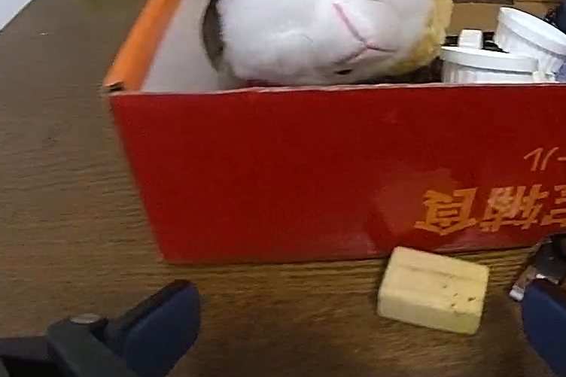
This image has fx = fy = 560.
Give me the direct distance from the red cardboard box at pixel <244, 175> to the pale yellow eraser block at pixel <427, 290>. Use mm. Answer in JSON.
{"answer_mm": 64}
